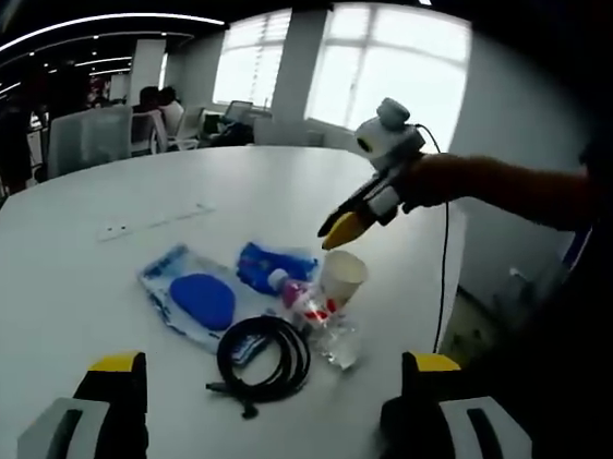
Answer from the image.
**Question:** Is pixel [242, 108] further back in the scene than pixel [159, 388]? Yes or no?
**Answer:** Yes.

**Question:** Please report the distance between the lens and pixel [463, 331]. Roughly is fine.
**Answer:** 139 centimeters.

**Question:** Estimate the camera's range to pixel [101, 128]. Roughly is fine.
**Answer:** 67 centimeters.

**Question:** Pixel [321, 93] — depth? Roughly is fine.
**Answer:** 268 centimeters.

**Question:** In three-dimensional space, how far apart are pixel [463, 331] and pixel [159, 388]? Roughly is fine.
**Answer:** 196 centimeters.

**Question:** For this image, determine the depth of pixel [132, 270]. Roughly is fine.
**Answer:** 30 centimeters.

